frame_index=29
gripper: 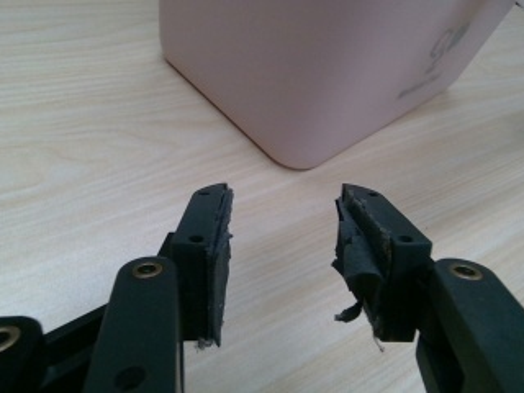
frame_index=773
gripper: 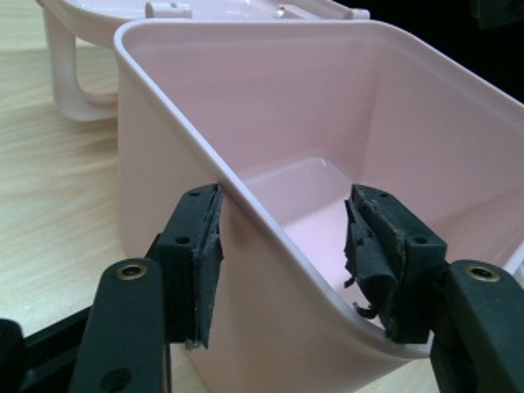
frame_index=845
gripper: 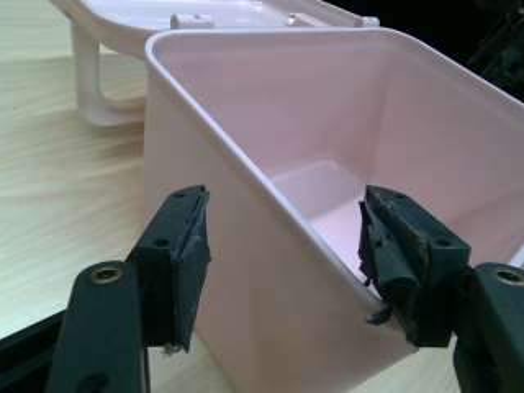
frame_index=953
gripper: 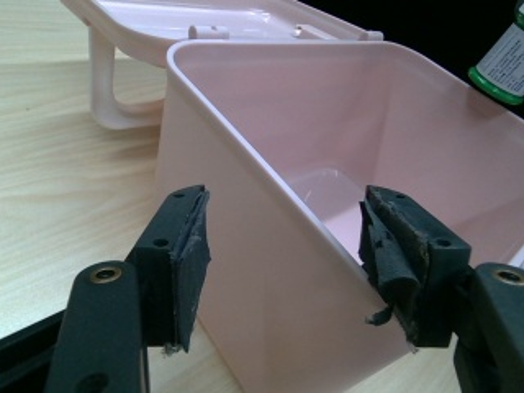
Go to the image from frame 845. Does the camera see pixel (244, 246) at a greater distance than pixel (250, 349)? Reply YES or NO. NO
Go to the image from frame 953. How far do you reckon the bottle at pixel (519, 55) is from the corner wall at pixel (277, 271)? about 0.214 metres
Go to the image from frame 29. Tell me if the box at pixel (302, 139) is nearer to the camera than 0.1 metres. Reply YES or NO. NO
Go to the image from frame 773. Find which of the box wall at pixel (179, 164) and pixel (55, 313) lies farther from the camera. pixel (55, 313)
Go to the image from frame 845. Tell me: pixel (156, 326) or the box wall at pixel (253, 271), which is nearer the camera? pixel (156, 326)
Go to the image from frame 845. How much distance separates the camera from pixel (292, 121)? about 0.274 metres
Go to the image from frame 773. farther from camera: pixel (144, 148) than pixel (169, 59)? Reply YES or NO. NO
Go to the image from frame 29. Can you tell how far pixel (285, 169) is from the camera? about 0.206 metres
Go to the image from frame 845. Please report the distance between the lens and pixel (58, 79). about 0.317 metres
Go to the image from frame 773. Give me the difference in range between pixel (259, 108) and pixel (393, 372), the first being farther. about 0.033 metres
